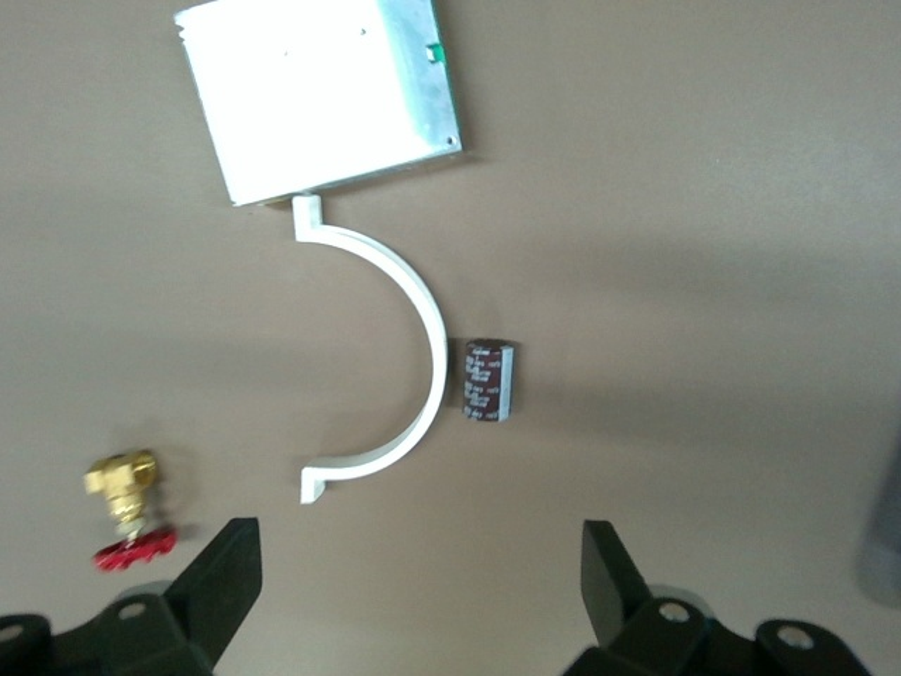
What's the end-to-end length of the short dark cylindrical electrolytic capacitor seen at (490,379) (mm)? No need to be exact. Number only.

50

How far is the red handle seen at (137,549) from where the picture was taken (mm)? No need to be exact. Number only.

372

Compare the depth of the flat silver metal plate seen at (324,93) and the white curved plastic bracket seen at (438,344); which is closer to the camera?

flat silver metal plate

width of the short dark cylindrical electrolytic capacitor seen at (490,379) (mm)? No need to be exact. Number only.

29

